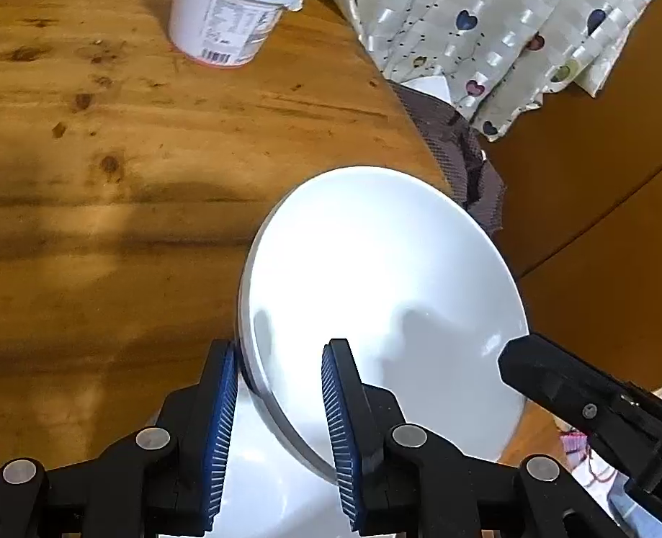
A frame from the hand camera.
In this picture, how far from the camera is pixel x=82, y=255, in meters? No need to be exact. 0.22 m.
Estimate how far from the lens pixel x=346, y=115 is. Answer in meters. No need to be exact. 0.42 m.
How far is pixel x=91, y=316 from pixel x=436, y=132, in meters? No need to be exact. 0.70 m.
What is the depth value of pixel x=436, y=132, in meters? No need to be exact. 0.77 m.
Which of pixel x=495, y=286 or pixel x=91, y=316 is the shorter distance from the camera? Pixel x=495, y=286.
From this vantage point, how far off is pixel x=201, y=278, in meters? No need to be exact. 0.26 m.
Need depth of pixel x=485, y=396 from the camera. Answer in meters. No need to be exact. 0.16 m.
